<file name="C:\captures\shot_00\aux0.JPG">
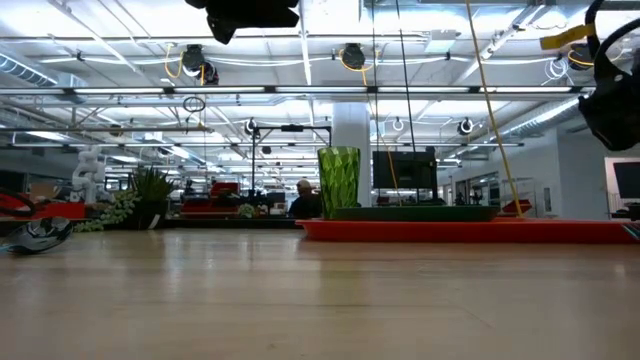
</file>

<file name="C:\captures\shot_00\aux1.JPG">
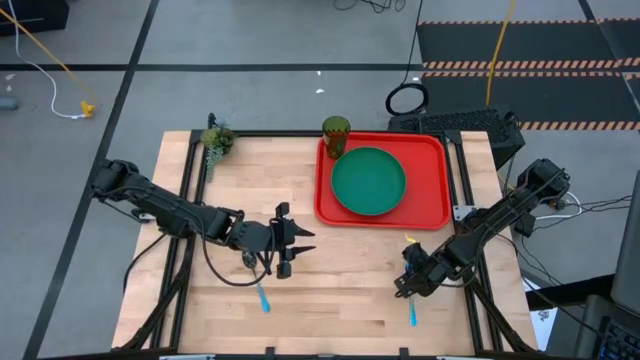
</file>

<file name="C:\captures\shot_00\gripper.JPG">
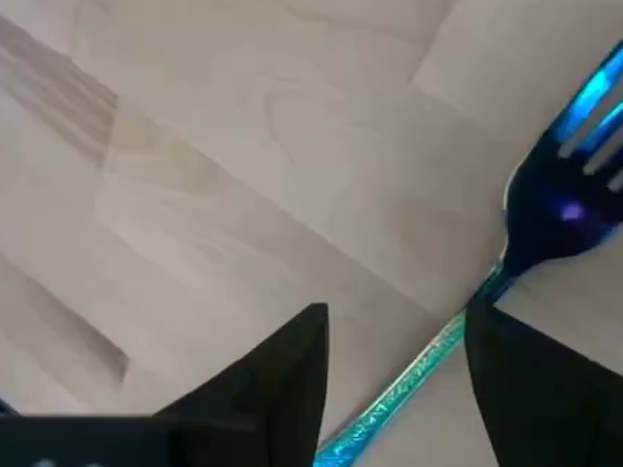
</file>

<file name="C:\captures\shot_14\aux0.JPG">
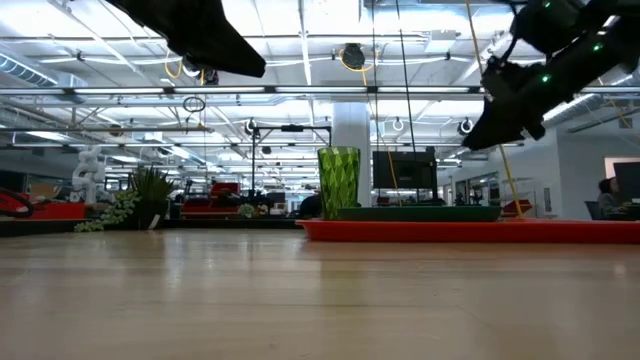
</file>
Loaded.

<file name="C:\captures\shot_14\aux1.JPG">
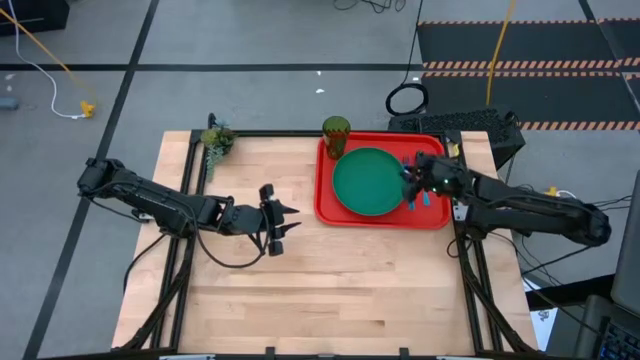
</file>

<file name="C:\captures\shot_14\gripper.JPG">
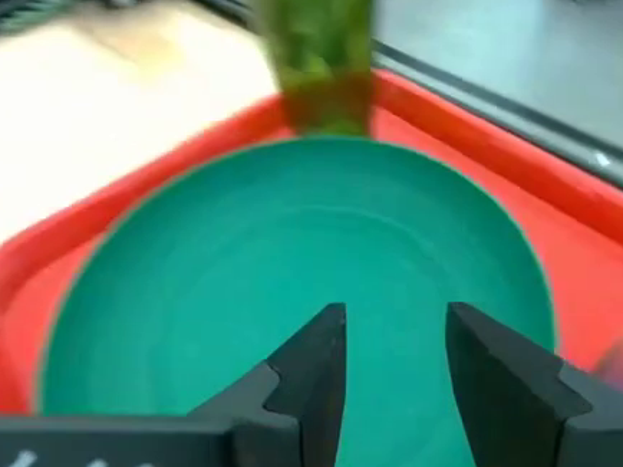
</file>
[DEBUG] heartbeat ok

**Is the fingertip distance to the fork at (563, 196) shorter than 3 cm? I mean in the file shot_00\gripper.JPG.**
No

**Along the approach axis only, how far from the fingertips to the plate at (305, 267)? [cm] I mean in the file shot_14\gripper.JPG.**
Around 16.3 cm to go.

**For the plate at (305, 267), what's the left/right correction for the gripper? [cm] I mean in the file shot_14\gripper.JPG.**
3.8 cm to the left, roughly.

